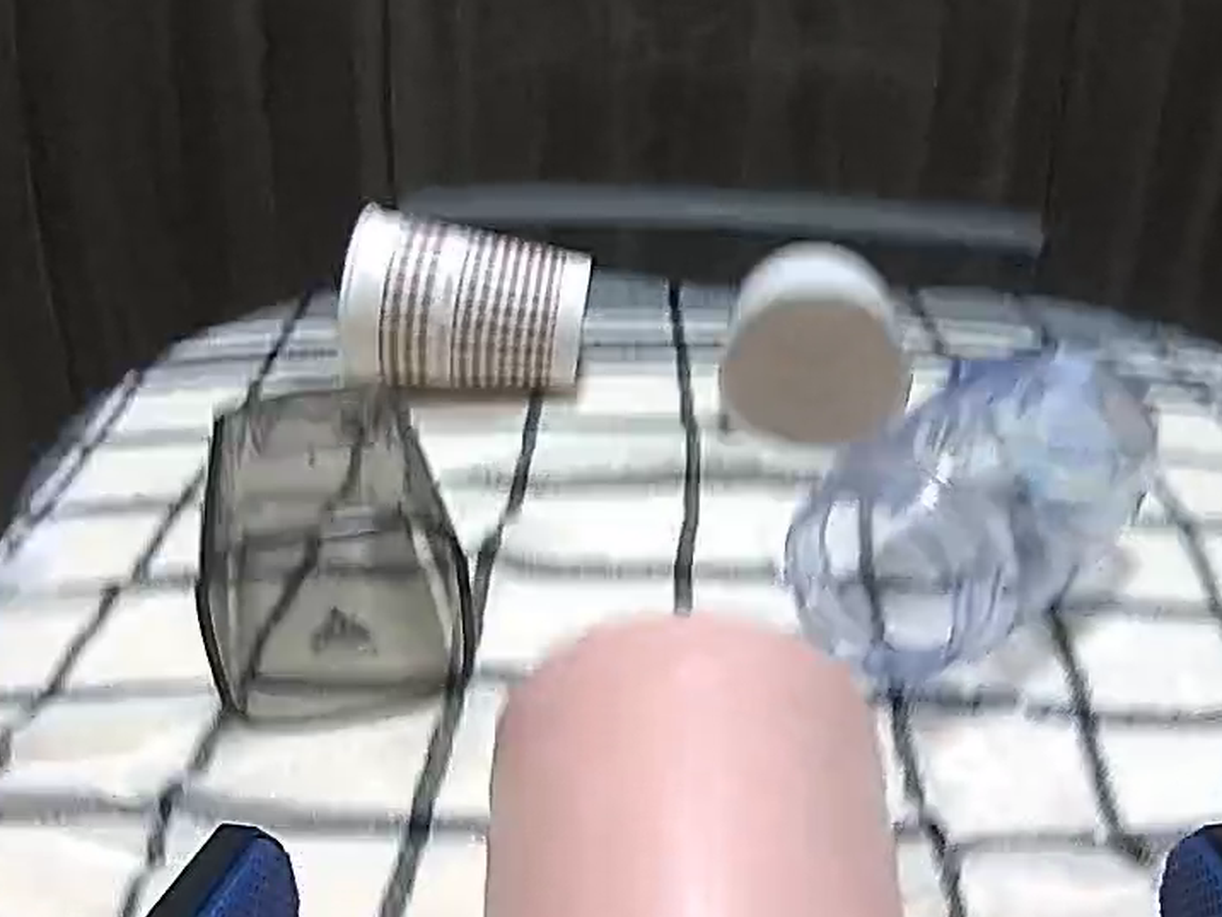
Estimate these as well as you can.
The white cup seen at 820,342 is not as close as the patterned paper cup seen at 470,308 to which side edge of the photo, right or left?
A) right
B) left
B)
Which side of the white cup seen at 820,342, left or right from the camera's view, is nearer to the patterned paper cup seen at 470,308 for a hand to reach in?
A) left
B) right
A)
